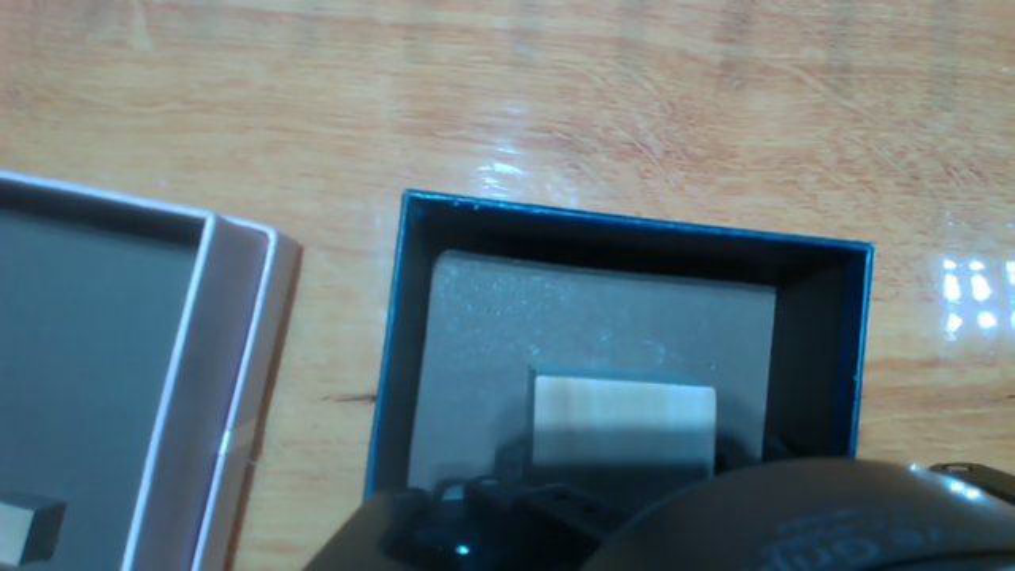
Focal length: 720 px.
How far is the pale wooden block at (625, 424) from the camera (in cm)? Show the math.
True size: about 5.7 cm
Edge pixels: (533, 421), (713, 428)
Size in pixels = sqrt((713 - 533)^2 + (428 - 421)^2) = 180 px
Distance from the camera = focal length * true size / size in pixels = 720 * 5.7 / 180 = 22.8 cm
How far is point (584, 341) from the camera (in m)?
0.29
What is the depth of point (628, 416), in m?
0.22
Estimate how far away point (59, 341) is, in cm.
28.5
